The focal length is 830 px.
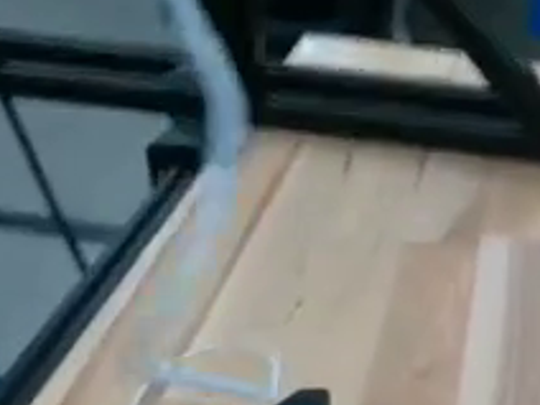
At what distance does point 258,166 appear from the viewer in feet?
1.821

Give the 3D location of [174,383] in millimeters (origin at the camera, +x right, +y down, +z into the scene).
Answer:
(-42, 83, 385)

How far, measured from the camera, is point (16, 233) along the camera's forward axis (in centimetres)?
187.4

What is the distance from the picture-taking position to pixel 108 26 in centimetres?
277.3

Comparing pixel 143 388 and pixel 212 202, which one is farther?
pixel 212 202

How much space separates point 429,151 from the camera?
22.32 inches

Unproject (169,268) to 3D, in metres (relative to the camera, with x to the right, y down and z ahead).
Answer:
(-0.051, 0.036, 0.461)

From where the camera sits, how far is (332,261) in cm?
46.2

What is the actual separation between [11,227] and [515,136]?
1.504 meters

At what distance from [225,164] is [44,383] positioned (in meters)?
0.209

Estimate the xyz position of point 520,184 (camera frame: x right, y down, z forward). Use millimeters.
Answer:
(164, -13, 527)

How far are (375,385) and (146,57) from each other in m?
0.369

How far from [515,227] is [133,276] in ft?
0.723

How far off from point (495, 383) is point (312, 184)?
204 millimetres

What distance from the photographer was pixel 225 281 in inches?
17.71

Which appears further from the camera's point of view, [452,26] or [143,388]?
[452,26]

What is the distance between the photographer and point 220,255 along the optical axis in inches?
18.54

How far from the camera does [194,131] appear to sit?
58.4 centimetres

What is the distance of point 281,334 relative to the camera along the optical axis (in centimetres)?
41.0

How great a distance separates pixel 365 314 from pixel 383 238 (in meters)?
0.072
